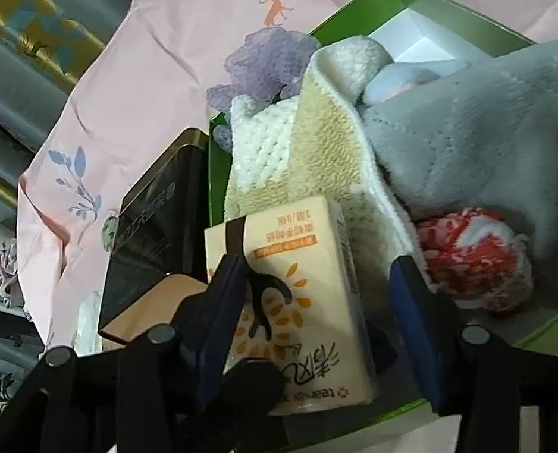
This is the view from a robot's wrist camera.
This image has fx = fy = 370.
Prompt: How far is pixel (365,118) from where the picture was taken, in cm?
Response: The camera is 13.9 cm from pixel (365,118).

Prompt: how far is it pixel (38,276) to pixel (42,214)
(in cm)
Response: The distance is about 15.4 cm.

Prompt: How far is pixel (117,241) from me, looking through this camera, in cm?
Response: 29.3 cm.

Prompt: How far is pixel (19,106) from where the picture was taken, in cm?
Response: Pixel (19,106) sits about 96.1 cm away.

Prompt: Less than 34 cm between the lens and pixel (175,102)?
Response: no

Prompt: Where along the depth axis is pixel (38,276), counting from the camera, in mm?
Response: 770 mm.

